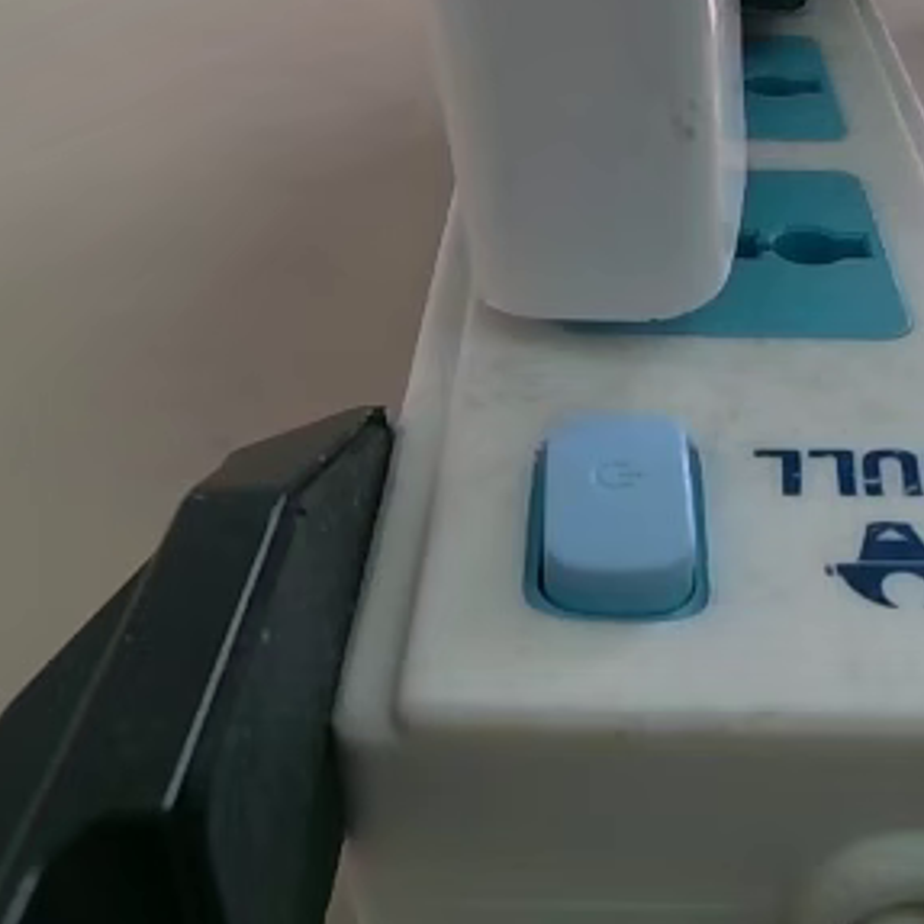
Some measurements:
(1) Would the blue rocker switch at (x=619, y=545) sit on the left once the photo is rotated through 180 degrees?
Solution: yes
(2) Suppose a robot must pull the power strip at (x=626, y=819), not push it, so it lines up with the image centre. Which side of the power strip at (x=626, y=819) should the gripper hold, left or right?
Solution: left
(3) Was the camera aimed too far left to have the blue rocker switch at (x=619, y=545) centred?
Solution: yes
